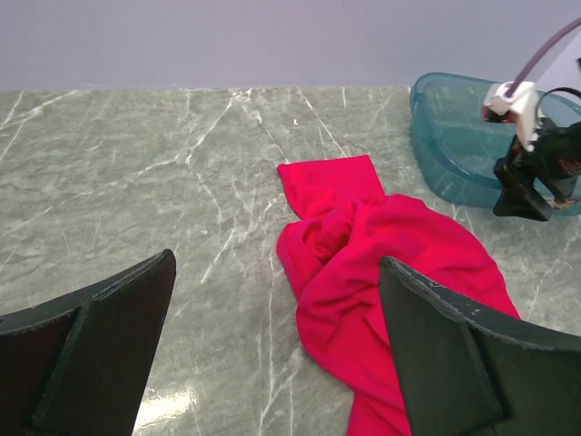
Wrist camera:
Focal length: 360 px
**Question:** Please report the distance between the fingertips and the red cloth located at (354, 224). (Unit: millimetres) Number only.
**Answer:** 237

